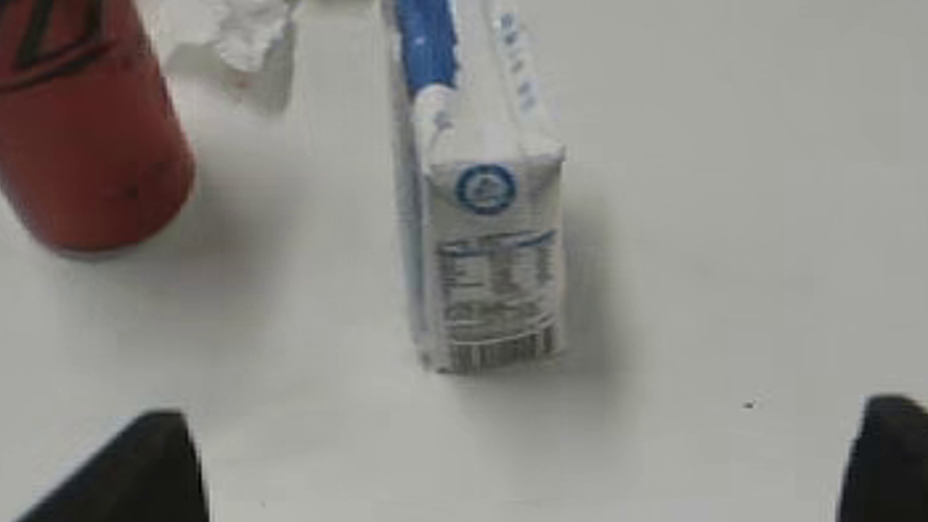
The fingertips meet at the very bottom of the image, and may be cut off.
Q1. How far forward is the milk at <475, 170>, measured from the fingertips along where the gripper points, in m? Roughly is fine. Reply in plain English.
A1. Depth-wise, along the approach, the milk at <475, 170> lies in front of the fingers by 0.18m.

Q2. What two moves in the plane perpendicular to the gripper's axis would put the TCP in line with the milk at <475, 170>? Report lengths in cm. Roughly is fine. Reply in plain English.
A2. The in-plane displacement from the gripper axis to the milk at <475, 170> amounts to 1cm left and 3cm down.

